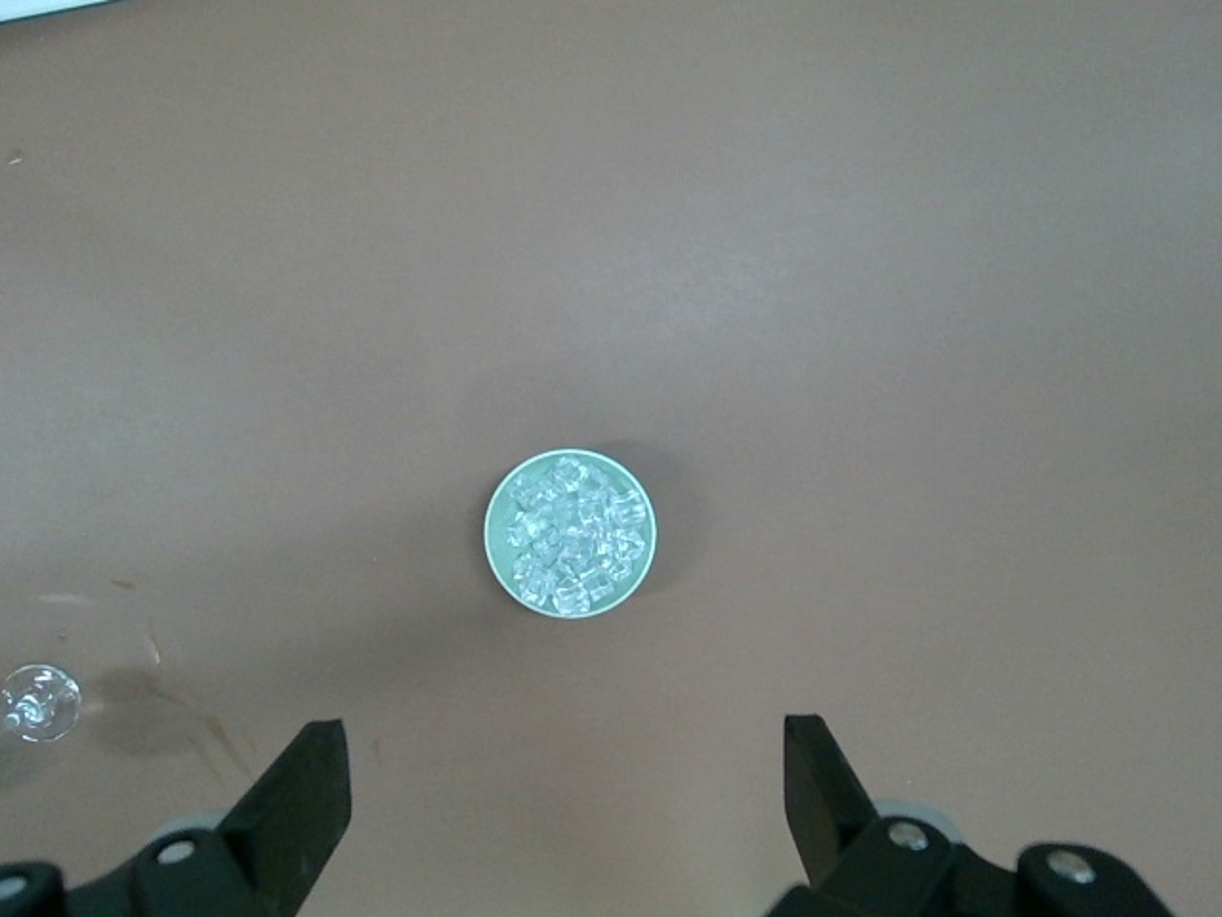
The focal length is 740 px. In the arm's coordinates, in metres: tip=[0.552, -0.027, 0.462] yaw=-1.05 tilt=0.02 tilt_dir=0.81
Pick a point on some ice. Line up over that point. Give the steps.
Ice: pixel (569, 535)
Spot straight below the gripper: (600, 485)
Error right in the image ~ -0.025 m
Error up in the image ~ -0.041 m
Image right, in the arm's axes = (cos(yaw), sin(yaw)) = (cos(-1.05), sin(-1.05)) = (0.498, -0.867)
Image up, in the arm's axes = (-sin(yaw), cos(yaw)) = (0.867, 0.498)
Move = error right * image right + error up * image up = -0.025 * (0.498, -0.867) + (-0.041) * (0.867, 0.498) = (-0.048, 0.001) m
New position = tip + move = (0.552, -0.027) + (-0.048, 0.001) = (0.504, -0.026) m
Length of the move = sqrt((-0.048)**2 + 0.001**2) = 0.048 m
Lined up to begin with (within 0.02 m)? 0.048 >= 0.02, so no
